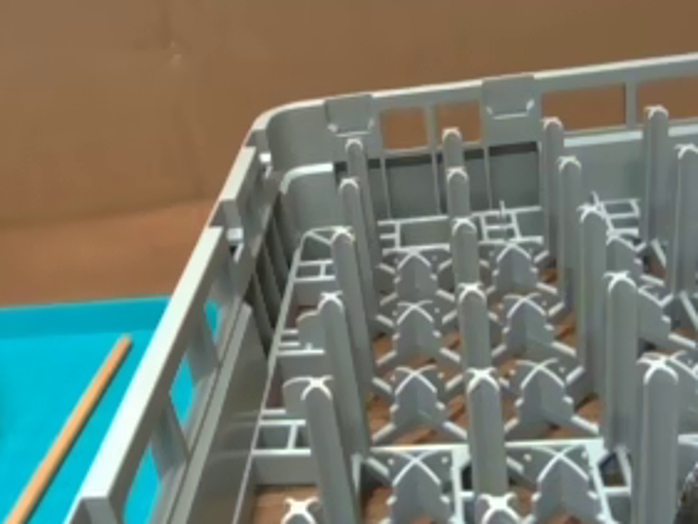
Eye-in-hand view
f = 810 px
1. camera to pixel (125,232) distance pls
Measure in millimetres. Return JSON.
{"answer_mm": 605}
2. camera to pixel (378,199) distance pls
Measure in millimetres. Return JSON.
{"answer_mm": 510}
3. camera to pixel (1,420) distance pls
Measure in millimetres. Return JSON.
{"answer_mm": 414}
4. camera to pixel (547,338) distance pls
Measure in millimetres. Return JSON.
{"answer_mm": 393}
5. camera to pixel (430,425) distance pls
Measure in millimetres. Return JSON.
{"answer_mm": 360}
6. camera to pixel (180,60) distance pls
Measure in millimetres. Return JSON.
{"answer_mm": 582}
